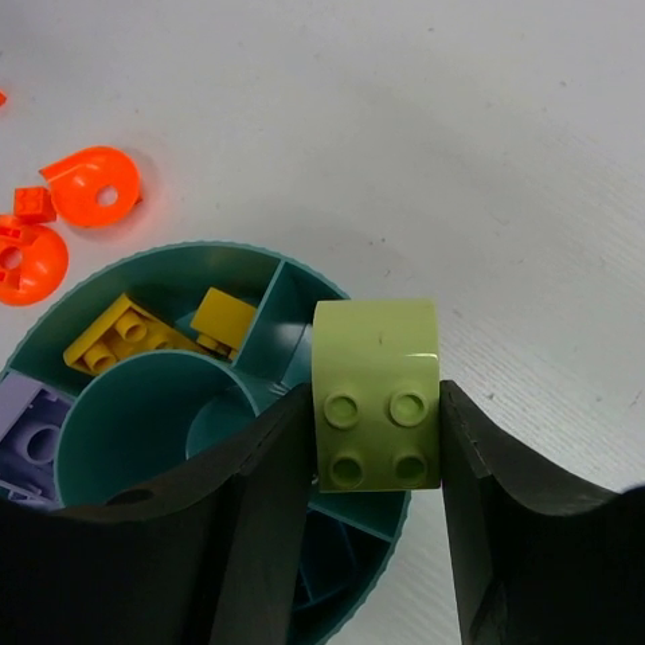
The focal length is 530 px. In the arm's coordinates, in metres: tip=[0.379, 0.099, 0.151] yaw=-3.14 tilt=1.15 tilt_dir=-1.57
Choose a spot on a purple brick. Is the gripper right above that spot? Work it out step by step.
Purple brick: pixel (11, 436)
Where the gripper would land: (376, 394)
Gap right in the image ≈ -0.115 m
Gap up in the image ≈ -0.010 m
Image right, in the arm's axes = (cos(yaw), sin(yaw)) = (cos(-3.14), sin(-3.14)) = (-1.000, -0.002)
Image up, in the arm's axes = (-sin(yaw), cos(yaw)) = (0.002, -1.000)
Move = gap right × image right + gap up × image up = -0.115 × (-1.000, -0.002) + (-0.010) × (0.002, -1.000) = (0.115, 0.010) m
Target = tip + move = (0.379, 0.099) + (0.115, 0.010) = (0.494, 0.109) m
Distance to move = √(0.115² + 0.010²) = 0.115 m
Lined up (within 0.02 m)? 0.115 ≥ 0.02, so no
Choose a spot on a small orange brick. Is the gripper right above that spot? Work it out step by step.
Small orange brick: pixel (32, 202)
Where the gripper would land: (376, 394)
Gap right in the image ≈ -0.190 m
Gap up in the image ≈ 0.121 m
Image right, in the arm's axes = (cos(yaw), sin(yaw)) = (cos(-3.14), sin(-3.14)) = (-1.000, -0.002)
Image up, in the arm's axes = (-sin(yaw), cos(yaw)) = (0.002, -1.000)
Move = gap right × image right + gap up × image up = -0.190 × (-1.000, -0.002) + 0.121 × (0.002, -1.000) = (0.190, -0.121) m
Target = tip + move = (0.379, 0.099) + (0.190, -0.121) = (0.569, -0.022) m
Distance to move = √(0.190² + (-0.121)²) = 0.225 m
Lined up (within 0.02 m)? 0.225 ≥ 0.02, so no
